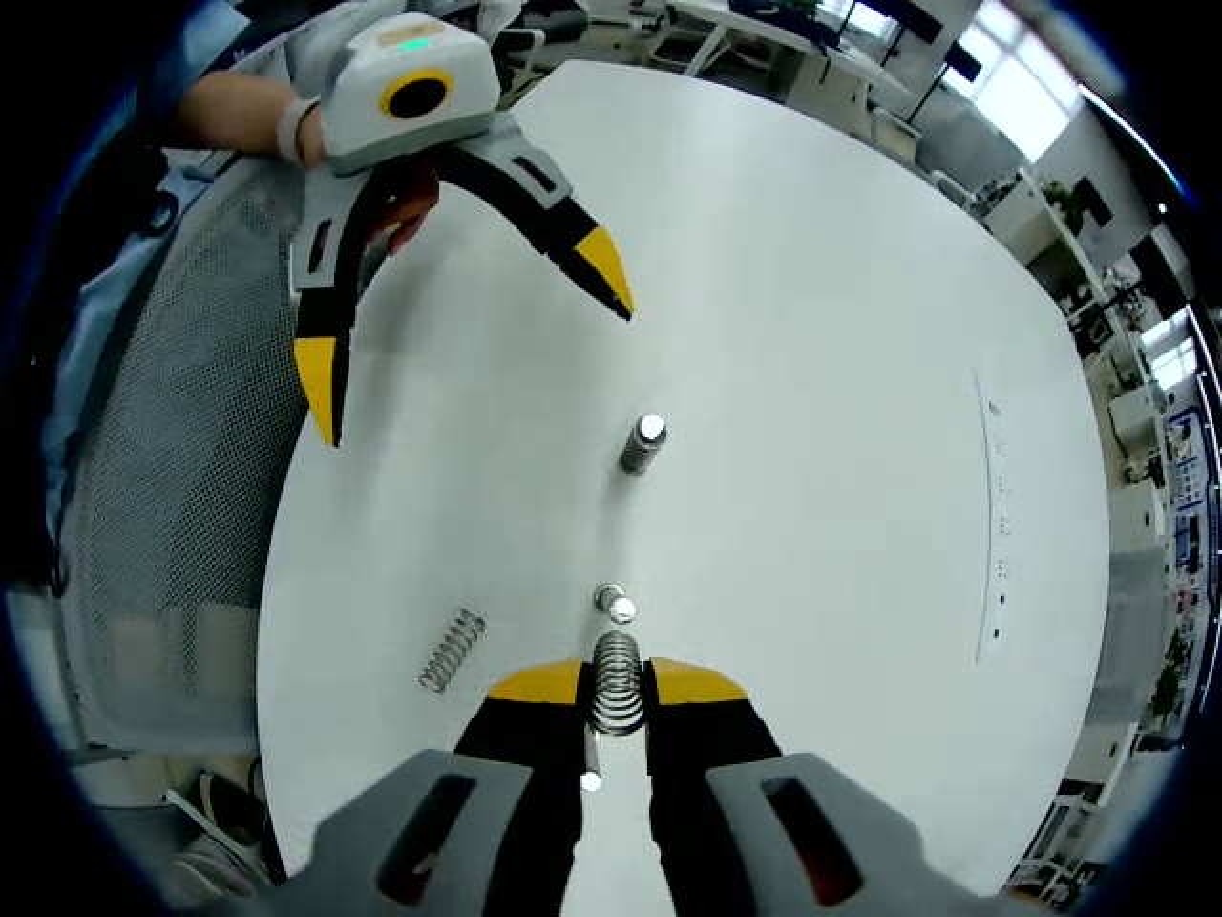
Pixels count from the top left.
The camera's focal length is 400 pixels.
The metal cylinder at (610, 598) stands 5.9 centimeters high.
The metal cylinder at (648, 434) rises 5.9 centimeters from the table.
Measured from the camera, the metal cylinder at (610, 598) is 19.1 centimeters away.
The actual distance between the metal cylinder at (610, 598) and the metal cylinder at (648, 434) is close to 8.2 centimeters.
